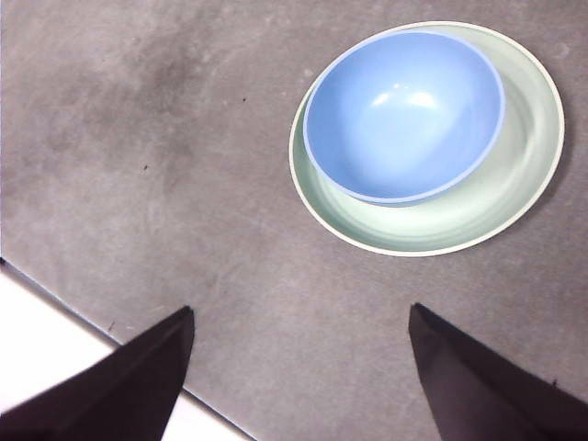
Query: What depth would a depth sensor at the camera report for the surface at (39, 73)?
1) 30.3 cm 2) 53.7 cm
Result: 2
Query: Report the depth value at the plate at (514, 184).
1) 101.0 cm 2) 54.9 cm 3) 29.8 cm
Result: 3
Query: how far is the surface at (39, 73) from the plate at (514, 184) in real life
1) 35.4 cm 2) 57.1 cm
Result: 2
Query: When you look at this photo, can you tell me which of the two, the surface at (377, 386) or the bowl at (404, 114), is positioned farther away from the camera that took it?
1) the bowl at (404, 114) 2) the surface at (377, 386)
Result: 1
